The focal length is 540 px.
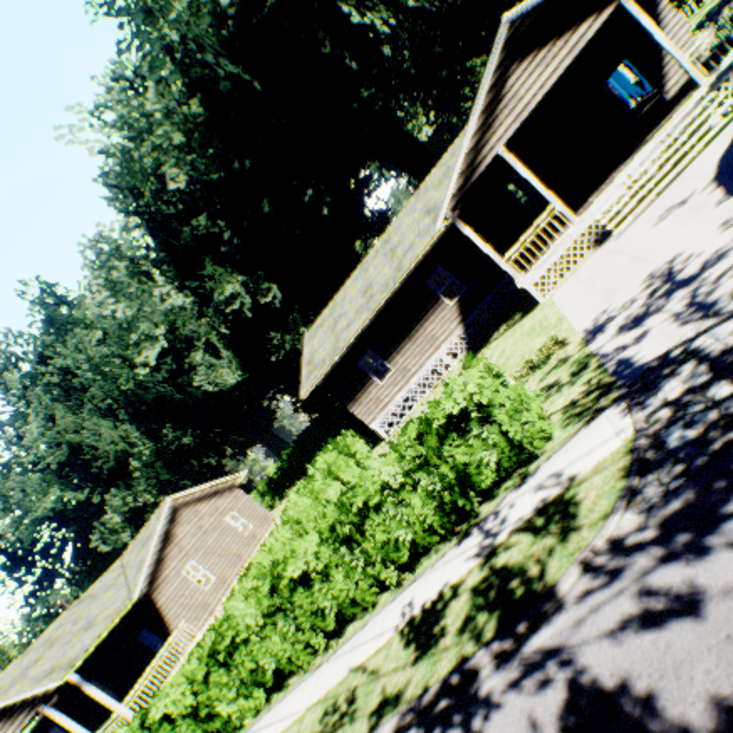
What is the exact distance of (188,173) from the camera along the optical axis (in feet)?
117

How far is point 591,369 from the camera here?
1054 cm

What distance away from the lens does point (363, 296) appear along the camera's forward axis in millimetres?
26042

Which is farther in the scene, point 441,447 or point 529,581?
point 441,447

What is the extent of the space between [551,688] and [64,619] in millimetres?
28204

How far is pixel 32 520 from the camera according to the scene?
68.3m

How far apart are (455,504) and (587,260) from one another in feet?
36.1

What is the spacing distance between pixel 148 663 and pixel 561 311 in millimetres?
25796

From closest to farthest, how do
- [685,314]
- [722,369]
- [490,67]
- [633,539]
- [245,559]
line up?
[633,539], [722,369], [685,314], [490,67], [245,559]

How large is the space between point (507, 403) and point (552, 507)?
231 cm

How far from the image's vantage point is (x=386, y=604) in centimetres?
1047

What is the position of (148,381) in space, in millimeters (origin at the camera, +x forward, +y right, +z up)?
(53195, -20712, -1686)

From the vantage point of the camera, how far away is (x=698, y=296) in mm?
8871

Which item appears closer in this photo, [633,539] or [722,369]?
[633,539]

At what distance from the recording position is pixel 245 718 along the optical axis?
12397mm

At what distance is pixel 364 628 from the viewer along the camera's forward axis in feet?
34.6

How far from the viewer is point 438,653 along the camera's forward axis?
7.39 meters

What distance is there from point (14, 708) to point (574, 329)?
2580cm

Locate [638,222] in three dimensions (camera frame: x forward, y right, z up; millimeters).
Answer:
(15593, 7970, 4160)

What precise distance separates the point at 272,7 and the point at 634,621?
120 feet

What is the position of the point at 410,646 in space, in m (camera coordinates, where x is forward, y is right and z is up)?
(8.29, 0.72, -4.55)

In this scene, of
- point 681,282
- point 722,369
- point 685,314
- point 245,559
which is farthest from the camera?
point 245,559

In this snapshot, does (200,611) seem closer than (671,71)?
No
